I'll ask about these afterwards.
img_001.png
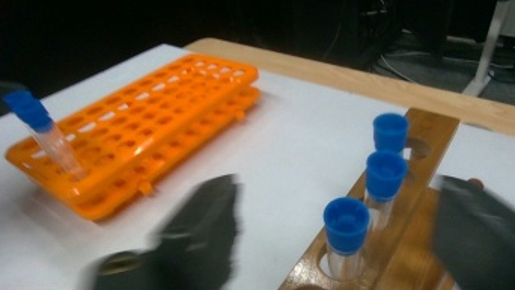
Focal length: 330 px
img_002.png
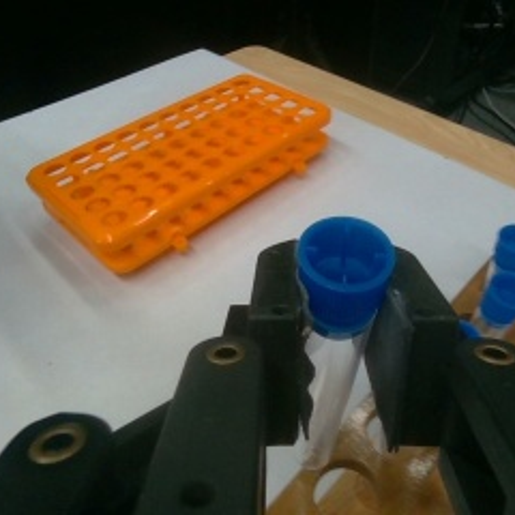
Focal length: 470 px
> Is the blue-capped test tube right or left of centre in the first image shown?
left
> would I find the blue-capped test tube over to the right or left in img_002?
right
